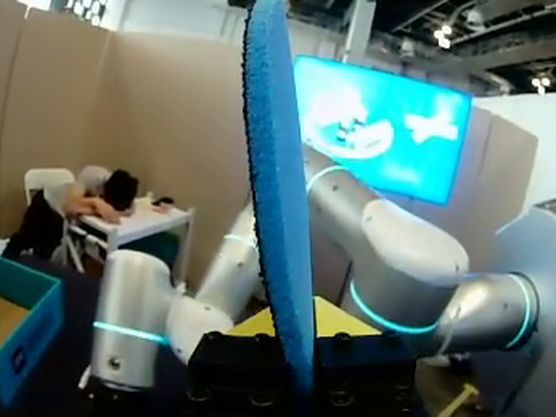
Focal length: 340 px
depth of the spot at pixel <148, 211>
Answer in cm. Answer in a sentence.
It's about 202 cm away.

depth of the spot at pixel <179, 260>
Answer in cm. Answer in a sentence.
It's about 232 cm away.

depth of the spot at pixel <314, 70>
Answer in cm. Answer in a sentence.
It's about 177 cm away.

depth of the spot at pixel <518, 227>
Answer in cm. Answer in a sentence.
It's about 47 cm away.

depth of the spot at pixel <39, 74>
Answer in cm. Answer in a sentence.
It's about 192 cm away.

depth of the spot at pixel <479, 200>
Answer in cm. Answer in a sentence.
It's about 225 cm away.

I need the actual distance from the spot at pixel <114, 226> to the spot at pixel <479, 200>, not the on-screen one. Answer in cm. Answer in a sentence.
It's about 246 cm.

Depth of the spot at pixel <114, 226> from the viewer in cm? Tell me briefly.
About 165 cm from the camera.

